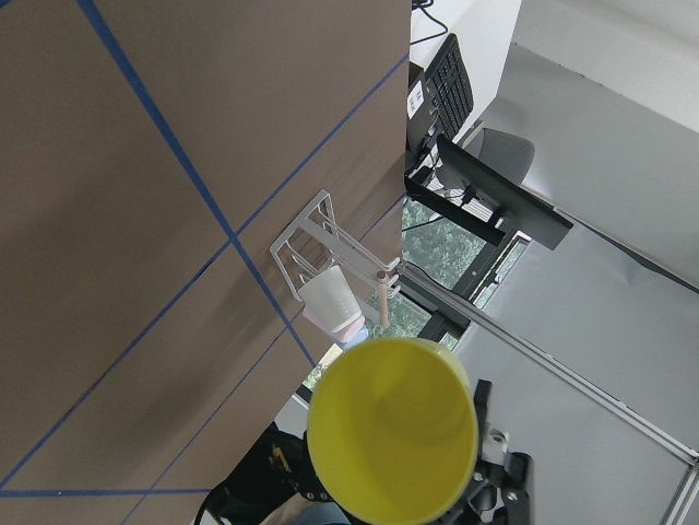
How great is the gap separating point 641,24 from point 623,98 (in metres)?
0.38

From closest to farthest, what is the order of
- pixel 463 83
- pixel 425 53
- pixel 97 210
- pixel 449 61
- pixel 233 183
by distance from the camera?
1. pixel 97 210
2. pixel 233 183
3. pixel 425 53
4. pixel 449 61
5. pixel 463 83

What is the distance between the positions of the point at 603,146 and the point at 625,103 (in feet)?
0.94

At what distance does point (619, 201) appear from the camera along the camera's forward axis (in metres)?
2.60

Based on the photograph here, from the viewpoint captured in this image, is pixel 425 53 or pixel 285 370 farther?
pixel 285 370

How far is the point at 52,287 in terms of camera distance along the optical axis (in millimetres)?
468

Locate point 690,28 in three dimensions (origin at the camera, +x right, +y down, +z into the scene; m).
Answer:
(1.424, -0.987, 2.105)

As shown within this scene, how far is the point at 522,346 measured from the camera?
1369 mm

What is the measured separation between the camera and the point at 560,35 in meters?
2.23

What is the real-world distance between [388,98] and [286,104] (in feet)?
0.88

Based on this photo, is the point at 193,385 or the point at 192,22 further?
the point at 193,385

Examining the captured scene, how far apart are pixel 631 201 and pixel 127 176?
2640 millimetres

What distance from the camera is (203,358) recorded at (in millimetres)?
808

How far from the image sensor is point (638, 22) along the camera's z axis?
7.189ft

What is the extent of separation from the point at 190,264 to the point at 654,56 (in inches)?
89.88

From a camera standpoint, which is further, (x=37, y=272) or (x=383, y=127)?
(x=383, y=127)

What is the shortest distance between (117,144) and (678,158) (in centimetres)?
236.8

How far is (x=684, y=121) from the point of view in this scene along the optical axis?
2.01 meters

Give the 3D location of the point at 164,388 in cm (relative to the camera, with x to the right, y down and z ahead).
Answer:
(-27.6, 18.3, 75.5)

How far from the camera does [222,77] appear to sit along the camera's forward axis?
493mm

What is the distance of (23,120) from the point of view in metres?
0.36

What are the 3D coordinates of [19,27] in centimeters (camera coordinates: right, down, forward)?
(-21.1, -15.1, 32.2)

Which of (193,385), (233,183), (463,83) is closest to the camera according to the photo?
(233,183)
